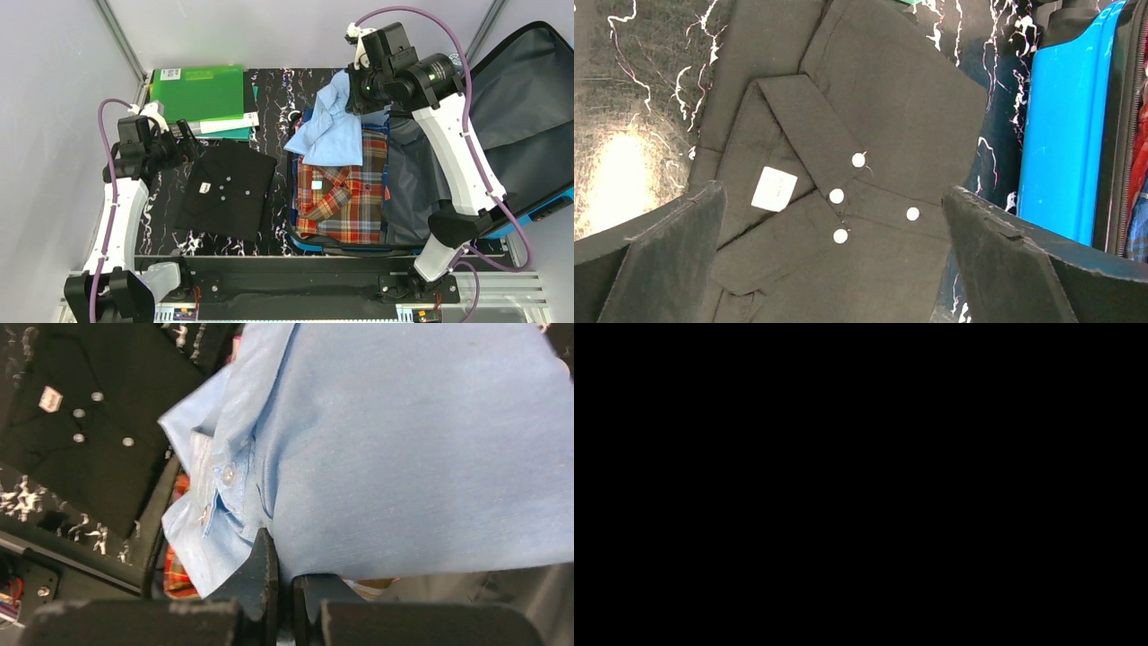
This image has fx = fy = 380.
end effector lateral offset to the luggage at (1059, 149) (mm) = right: 206
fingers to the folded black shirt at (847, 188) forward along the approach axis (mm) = 93
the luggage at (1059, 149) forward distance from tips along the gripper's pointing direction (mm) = 141
